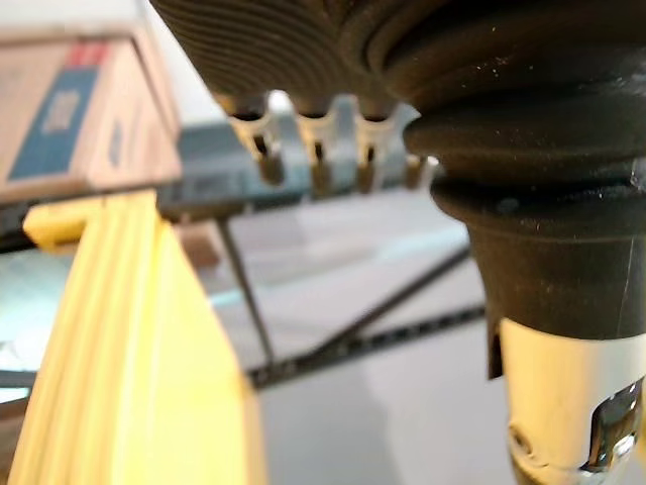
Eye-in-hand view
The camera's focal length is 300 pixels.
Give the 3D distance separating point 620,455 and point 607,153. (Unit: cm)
14.2
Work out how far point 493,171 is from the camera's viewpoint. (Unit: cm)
6.7
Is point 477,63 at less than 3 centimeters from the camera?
no
